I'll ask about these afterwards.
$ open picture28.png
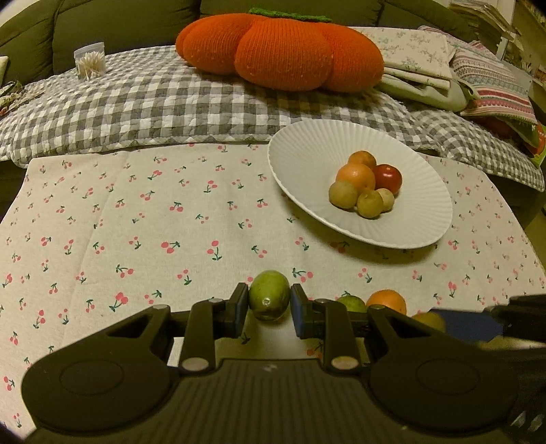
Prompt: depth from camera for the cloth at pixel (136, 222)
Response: About 8.8 inches from the camera.

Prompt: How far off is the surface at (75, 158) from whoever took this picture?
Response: It's 10.7 inches away.

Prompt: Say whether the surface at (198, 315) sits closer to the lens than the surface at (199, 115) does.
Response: yes

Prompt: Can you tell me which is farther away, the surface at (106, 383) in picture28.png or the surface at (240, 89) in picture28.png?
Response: The surface at (240, 89) in picture28.png.

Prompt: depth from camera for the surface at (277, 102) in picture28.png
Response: 12.6 inches.

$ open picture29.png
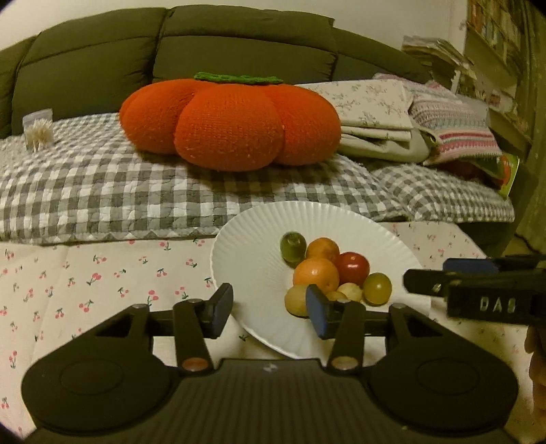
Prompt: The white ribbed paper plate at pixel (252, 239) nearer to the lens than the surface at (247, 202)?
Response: yes

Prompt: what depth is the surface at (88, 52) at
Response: It's 19.7 inches away.

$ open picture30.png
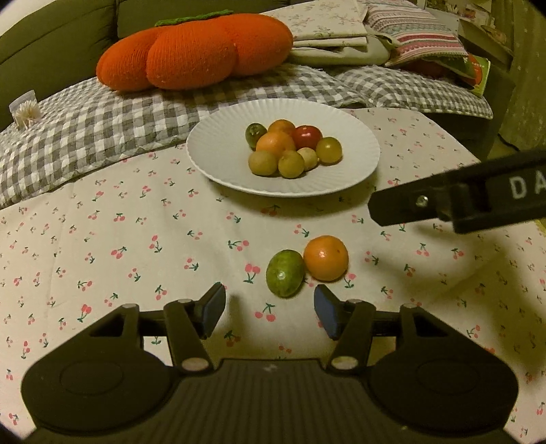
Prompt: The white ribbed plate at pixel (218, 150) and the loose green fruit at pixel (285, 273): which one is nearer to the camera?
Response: The loose green fruit, I think.

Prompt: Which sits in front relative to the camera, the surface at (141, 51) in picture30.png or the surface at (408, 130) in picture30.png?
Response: I'd say the surface at (141, 51) in picture30.png.

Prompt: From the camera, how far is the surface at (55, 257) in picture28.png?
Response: 7.2 inches.

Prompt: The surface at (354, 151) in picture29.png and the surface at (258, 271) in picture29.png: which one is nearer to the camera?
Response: The surface at (258, 271) in picture29.png, it seems.

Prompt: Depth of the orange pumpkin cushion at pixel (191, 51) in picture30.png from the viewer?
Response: Somewhere near 10.3 inches.

